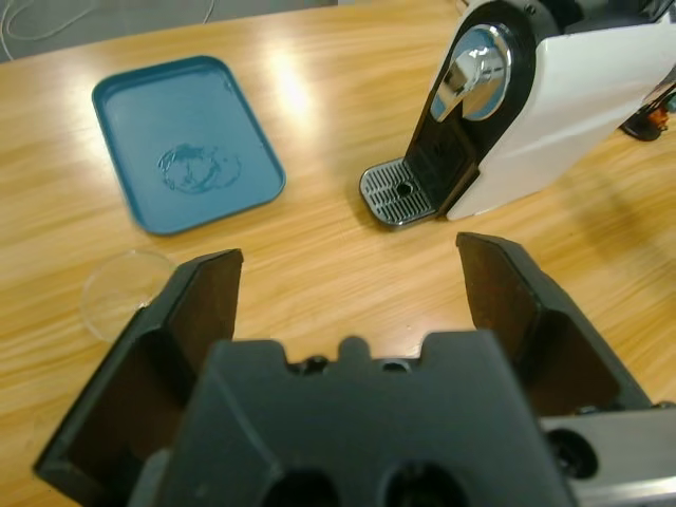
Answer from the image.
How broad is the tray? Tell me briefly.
For the tray, the width is 17.2 cm.
